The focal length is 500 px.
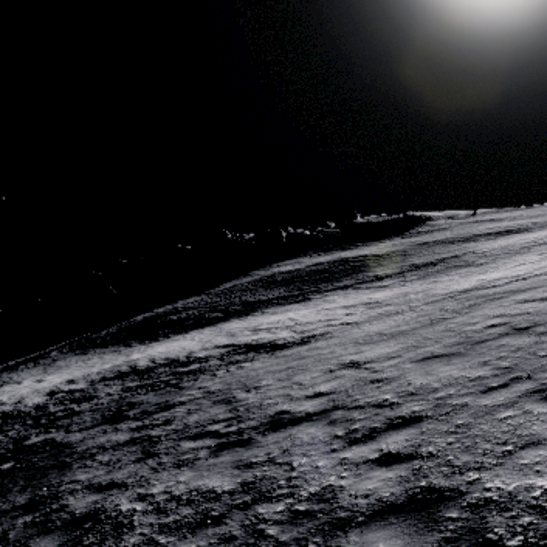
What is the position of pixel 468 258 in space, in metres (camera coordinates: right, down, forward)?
(13.84, -1.08, 33.84)

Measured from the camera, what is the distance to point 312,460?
21.0ft

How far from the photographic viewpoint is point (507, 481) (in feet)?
13.2

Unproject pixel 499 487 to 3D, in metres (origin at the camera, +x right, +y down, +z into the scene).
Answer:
(2.02, 1.92, 3.99)

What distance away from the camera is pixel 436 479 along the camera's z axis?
15.0 ft

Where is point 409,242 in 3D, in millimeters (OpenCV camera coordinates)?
(16335, -3546, 58180)

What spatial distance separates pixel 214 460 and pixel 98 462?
422 centimetres

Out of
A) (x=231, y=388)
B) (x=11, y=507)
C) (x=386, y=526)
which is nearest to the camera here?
(x=386, y=526)

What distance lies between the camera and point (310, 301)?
34211 millimetres

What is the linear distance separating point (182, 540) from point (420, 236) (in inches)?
2479

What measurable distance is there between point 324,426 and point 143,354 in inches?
949

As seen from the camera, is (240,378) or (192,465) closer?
(192,465)

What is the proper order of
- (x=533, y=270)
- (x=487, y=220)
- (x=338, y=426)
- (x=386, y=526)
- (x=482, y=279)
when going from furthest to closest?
(x=487, y=220), (x=482, y=279), (x=533, y=270), (x=338, y=426), (x=386, y=526)

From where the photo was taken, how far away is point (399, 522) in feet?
13.5

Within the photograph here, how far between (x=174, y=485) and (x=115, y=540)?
130cm

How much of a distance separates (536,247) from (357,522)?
93.3ft

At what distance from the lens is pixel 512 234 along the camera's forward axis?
4457 centimetres

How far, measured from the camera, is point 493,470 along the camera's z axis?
14.1 feet

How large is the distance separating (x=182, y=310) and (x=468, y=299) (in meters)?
34.8

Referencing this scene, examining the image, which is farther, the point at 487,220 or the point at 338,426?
the point at 487,220

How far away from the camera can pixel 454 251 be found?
1639 inches

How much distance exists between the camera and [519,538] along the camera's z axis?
3264 millimetres
